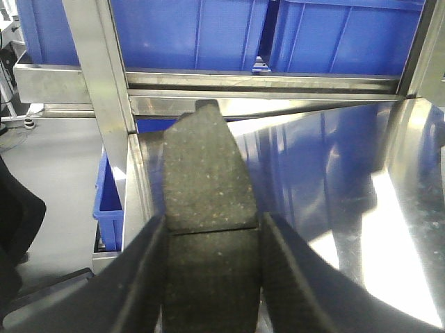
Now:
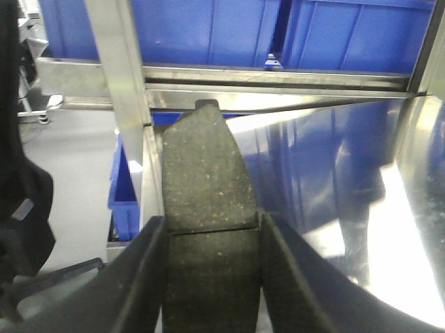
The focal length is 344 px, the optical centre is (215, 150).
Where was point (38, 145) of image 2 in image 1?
[24, 150]
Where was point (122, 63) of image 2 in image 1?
[104, 69]
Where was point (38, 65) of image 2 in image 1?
[16, 72]
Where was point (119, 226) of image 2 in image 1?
[105, 236]
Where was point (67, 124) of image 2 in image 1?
[53, 128]
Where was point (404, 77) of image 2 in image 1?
[393, 79]
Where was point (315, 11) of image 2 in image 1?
[303, 13]
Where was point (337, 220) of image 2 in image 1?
[330, 232]
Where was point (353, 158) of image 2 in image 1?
[344, 164]
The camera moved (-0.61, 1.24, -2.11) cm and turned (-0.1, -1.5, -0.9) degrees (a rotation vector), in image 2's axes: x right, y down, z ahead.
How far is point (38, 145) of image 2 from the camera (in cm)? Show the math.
Same point in image 1: (24, 150)
Lens distortion: small
With the camera's turn undone = (24, 150) rotated by (0.1, 1.5, 0.9) degrees = (36, 147)
Parallax in x = 36 - 38 = -2 px, too small to triangulate
Depth: about 202.1 cm
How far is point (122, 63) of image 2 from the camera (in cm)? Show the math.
Same point in image 1: (104, 69)
Lens distortion: small
With the camera's turn undone = (104, 69) rotated by (0.1, 1.5, 0.9) degrees = (115, 67)
Parallax in x = 115 - 122 = -7 px, too small to triangulate
Depth: about 59.6 cm
